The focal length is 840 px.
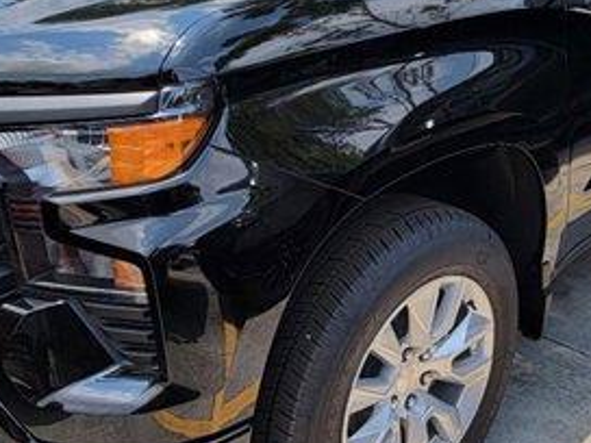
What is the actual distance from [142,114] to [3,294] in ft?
1.44

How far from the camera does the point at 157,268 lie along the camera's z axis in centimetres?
152

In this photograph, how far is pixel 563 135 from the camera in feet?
7.41

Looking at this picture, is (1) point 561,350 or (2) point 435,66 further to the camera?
(1) point 561,350

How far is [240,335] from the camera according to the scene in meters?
1.63

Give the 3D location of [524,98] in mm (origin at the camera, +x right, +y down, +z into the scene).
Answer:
(586, -314, 2095)

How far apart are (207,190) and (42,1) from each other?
576 mm

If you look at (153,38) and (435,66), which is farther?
(435,66)

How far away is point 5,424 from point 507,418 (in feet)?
5.17

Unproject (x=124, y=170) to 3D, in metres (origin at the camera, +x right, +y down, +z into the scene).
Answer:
(-0.30, -0.09, 1.53)

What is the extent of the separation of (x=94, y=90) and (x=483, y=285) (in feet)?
3.66

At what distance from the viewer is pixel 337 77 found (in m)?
1.72

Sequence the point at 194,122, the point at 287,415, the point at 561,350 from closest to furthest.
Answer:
the point at 194,122 → the point at 287,415 → the point at 561,350

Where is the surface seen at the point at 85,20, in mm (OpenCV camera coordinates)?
(-396, -385, 1633)

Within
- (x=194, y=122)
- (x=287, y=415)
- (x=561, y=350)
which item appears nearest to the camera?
(x=194, y=122)

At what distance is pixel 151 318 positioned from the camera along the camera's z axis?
1551 millimetres

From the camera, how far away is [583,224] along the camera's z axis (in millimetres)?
2571

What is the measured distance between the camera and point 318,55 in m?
1.68

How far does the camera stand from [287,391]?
1783 millimetres

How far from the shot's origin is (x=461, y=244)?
2.02 metres

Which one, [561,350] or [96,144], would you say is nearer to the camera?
[96,144]

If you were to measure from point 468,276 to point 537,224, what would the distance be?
386 millimetres

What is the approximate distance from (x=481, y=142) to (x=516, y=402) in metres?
1.09
